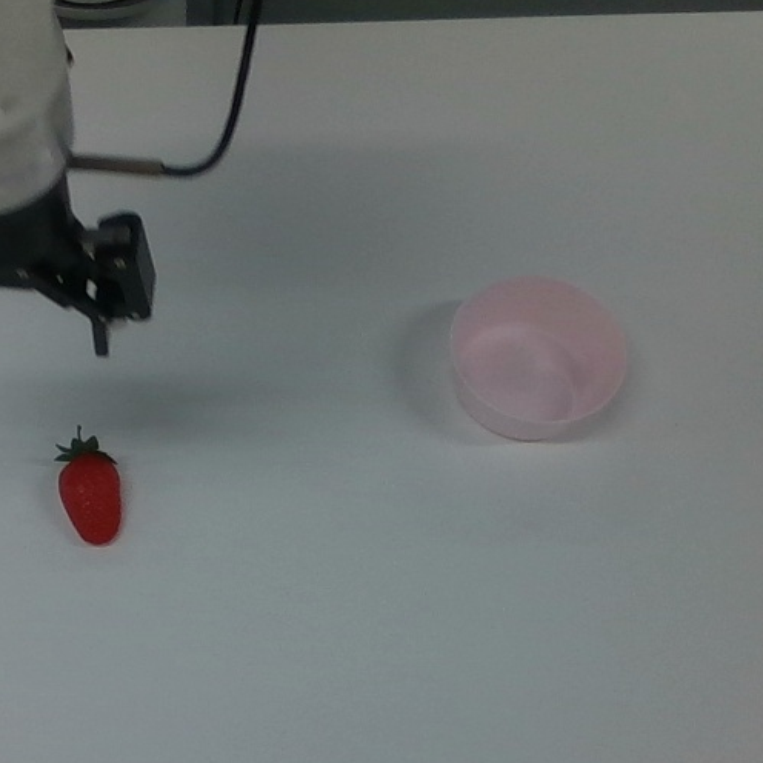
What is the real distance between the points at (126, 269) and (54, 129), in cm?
11.3
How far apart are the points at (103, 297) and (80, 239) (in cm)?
5.0
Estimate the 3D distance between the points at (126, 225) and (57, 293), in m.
0.051
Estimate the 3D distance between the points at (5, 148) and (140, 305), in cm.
16.1
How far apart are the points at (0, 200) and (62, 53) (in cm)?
6.7
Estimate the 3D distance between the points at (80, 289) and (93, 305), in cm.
1.2
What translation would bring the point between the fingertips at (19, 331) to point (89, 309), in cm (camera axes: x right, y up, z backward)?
4.4, 0.4, 5.0
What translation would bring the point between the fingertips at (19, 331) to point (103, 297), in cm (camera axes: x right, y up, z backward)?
5.1, 1.1, 4.8
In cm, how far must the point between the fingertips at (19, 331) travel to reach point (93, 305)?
7.2
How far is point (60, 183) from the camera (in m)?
0.634
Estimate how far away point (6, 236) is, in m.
0.629
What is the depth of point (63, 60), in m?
0.571
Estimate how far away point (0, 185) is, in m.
0.584
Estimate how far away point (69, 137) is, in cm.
60.4
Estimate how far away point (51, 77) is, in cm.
55.7
